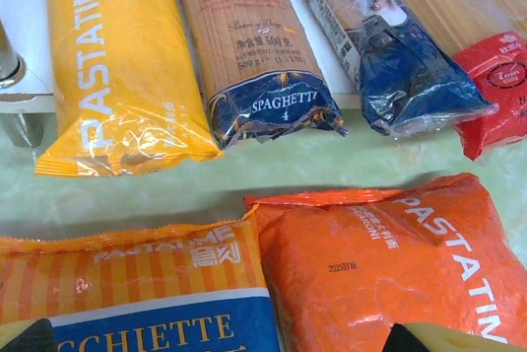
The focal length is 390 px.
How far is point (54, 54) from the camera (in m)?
0.21
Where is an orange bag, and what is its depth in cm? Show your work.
Position in the image: (359, 260)
Endpoints: (282, 326), (519, 263)
Span in the image = √((519 - 282)² + (326 - 263)²) = 245 px
Actual span ≈ 15.1 cm
Distance = focal length × actual span / span in the image = 390 × 15.1 / 245 = 24.0 cm
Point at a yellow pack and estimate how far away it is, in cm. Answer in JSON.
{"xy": [129, 103], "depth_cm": 18.7}
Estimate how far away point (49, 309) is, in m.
0.18
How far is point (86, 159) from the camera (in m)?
0.18
